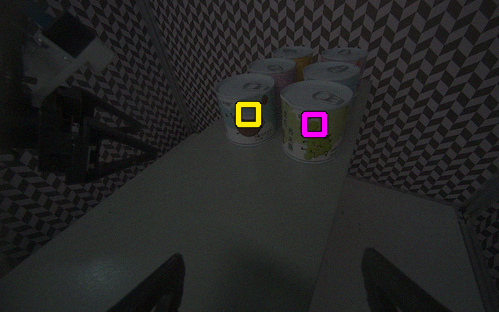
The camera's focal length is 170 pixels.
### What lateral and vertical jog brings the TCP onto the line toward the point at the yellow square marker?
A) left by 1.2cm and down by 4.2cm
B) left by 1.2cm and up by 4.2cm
B

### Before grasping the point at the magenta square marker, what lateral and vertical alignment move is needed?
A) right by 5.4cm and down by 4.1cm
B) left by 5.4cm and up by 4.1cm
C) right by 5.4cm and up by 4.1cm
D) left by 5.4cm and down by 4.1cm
C

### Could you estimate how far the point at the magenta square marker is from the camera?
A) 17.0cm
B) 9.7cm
A

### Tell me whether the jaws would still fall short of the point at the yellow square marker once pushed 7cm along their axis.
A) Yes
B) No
A

